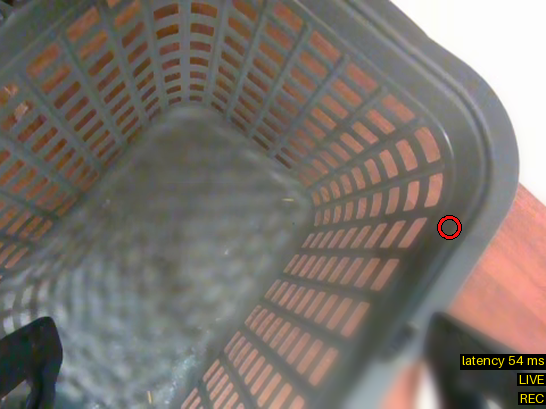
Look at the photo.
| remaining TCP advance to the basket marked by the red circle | 12.7 centimetres |
